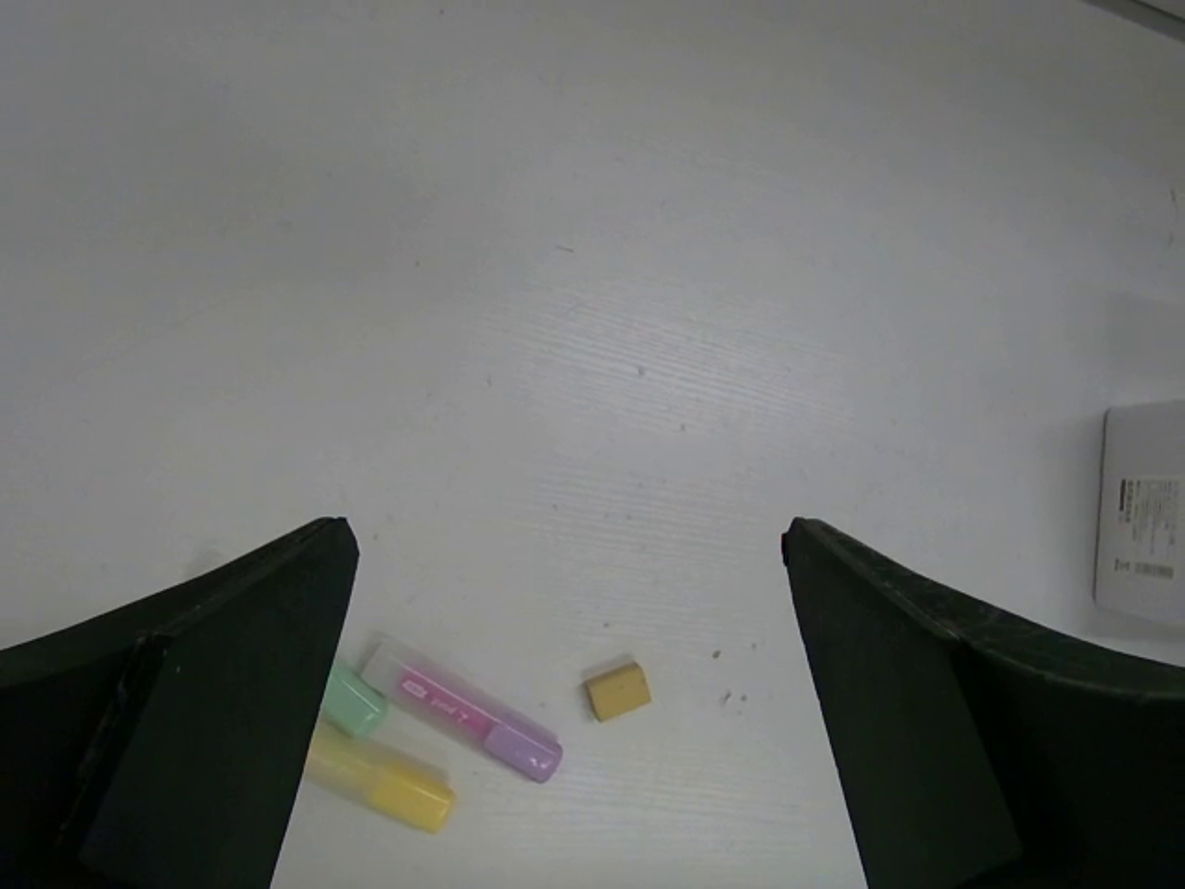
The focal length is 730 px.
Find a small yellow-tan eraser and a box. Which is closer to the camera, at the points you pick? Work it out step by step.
Small yellow-tan eraser: at (619, 693), depth ≈ 40.5 cm
Box: at (1141, 554), depth ≈ 47.3 cm
Depths: 40.5 < 47.3
Answer: small yellow-tan eraser
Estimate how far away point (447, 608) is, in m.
0.394
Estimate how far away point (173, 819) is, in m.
0.087
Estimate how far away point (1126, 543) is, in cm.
48.2
